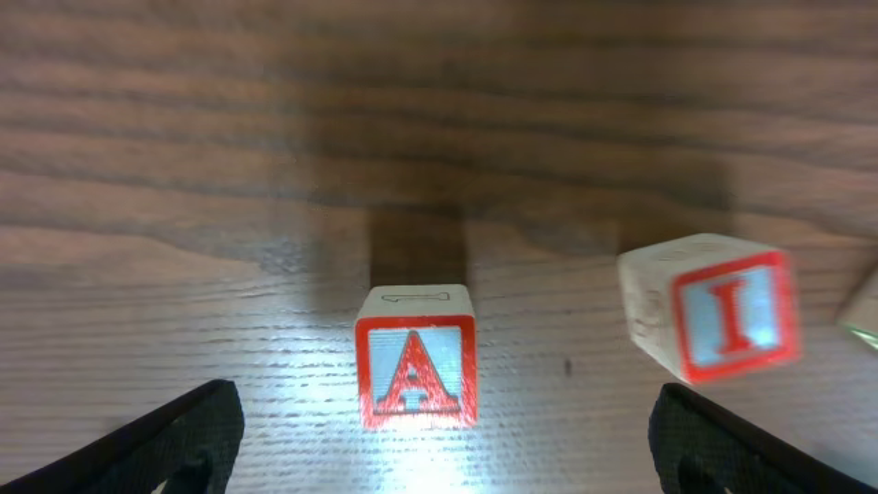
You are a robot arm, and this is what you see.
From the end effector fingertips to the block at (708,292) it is 7.2 centimetres.
